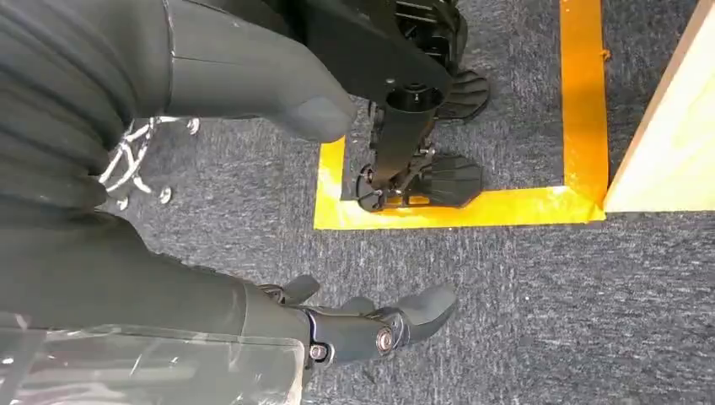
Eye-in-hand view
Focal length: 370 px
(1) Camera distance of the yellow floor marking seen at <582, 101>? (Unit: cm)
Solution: ~60.8 centimetres
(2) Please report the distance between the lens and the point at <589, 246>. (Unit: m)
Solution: ~0.558 metres
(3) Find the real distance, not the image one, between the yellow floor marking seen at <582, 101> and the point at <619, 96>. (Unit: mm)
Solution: ~52 millimetres
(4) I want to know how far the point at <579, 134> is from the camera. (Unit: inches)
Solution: ~23.6 inches
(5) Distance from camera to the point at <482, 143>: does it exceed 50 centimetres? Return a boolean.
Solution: true
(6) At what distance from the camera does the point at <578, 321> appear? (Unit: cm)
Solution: ~54.2 centimetres
